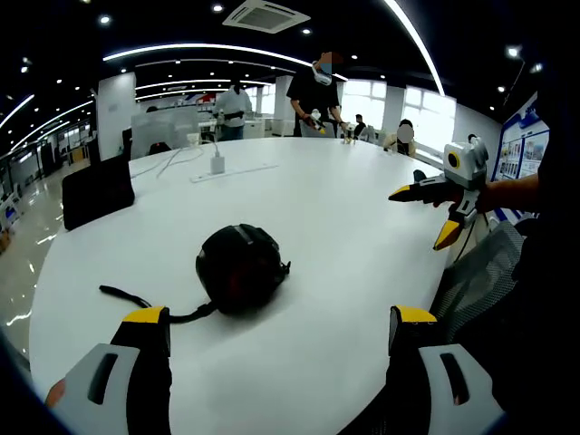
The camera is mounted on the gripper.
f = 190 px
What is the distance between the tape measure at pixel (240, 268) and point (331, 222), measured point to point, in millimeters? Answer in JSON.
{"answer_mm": 250}
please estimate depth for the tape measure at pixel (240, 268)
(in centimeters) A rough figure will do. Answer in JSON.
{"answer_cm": 16}
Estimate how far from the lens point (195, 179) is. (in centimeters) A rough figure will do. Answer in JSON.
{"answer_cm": 52}
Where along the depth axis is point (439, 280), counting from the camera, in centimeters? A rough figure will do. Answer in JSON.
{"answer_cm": 24}
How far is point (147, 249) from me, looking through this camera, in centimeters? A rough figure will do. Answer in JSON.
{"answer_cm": 26}
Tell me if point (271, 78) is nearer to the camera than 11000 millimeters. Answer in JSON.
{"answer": true}
